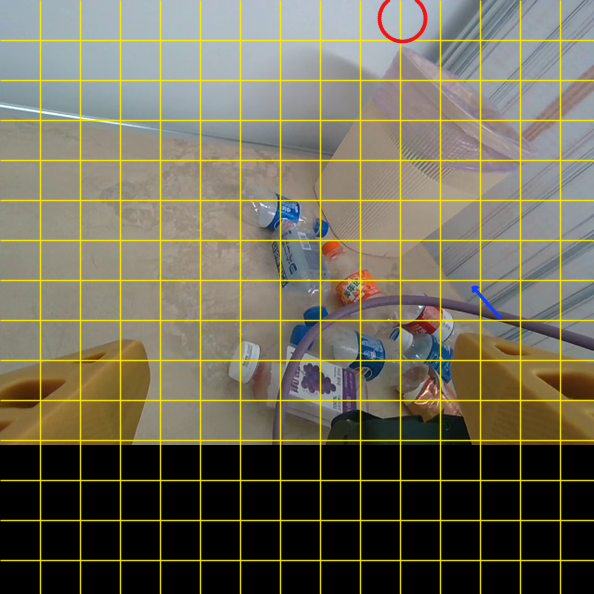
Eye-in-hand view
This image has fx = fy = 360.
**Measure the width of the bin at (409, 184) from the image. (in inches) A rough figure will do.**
10 inches

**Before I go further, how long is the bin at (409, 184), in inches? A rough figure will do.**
16 inches

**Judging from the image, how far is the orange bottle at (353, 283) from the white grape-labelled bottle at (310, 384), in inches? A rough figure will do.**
7 inches

